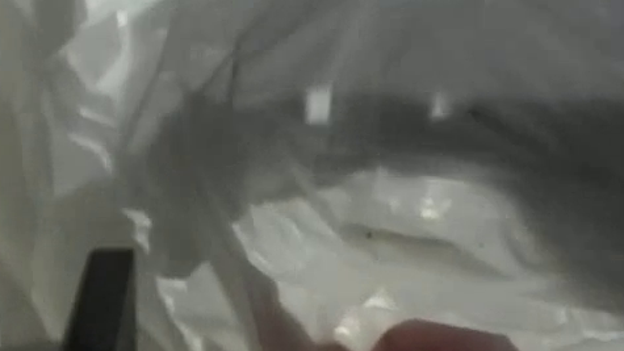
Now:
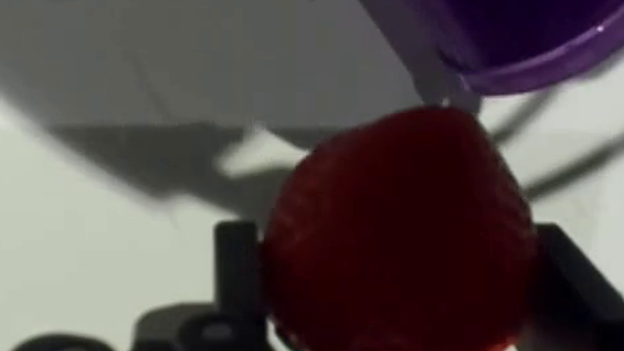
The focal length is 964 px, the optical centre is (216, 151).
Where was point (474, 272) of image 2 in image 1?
moved
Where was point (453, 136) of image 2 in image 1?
moved
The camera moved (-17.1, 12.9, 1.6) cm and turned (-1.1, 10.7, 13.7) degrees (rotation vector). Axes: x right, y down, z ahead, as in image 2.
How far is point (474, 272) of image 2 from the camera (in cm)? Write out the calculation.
In image 1: it moved, so can't triangulate
Estimated depth ≈ 14.2 cm
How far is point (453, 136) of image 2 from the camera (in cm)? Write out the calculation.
In image 1: it moved, so can't triangulate
Estimated depth ≈ 14.9 cm
